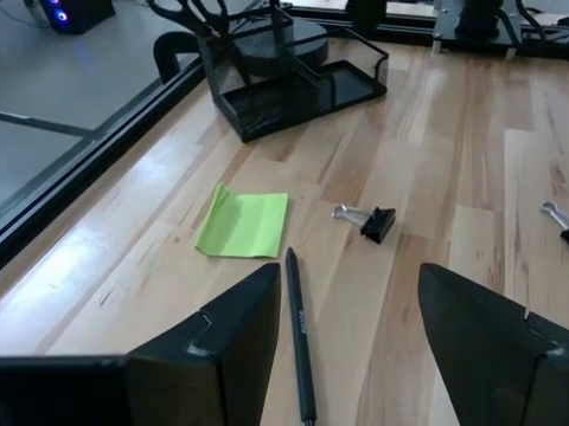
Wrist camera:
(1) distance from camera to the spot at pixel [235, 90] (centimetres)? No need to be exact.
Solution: roughly 48 cm
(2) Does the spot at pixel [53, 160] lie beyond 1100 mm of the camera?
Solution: yes
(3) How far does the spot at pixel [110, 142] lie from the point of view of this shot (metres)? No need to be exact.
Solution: roughly 0.45 m
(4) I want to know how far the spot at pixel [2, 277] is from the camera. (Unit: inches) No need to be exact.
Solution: roughly 14 in
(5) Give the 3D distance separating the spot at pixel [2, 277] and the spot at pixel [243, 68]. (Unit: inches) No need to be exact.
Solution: roughly 13 in
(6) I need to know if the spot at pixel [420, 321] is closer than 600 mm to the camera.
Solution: yes
